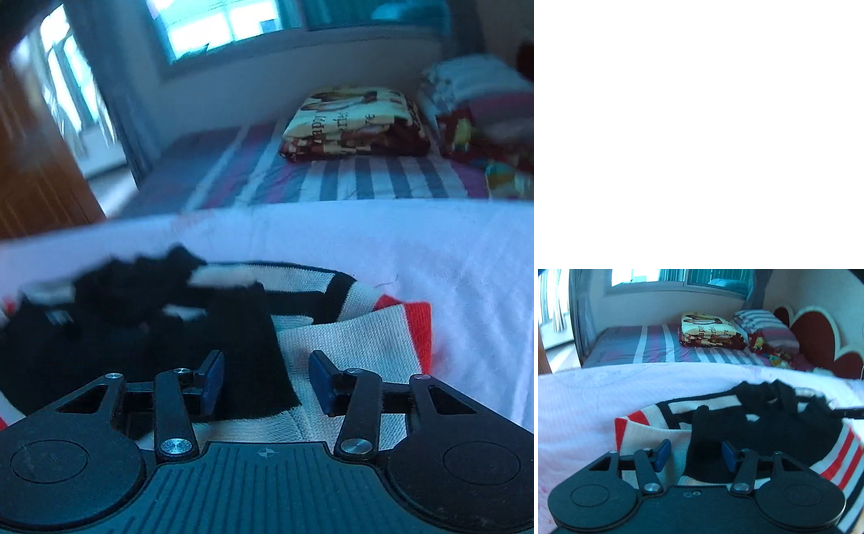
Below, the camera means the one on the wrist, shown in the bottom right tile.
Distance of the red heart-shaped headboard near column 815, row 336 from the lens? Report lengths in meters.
Approximately 0.99 m
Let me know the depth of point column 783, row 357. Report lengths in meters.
Approximately 1.07 m
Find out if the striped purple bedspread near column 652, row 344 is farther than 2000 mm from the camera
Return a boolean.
False
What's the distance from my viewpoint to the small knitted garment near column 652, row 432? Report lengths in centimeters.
Approximately 14 cm
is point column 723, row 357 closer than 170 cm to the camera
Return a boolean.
True
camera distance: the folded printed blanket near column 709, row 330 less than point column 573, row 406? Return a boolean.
False
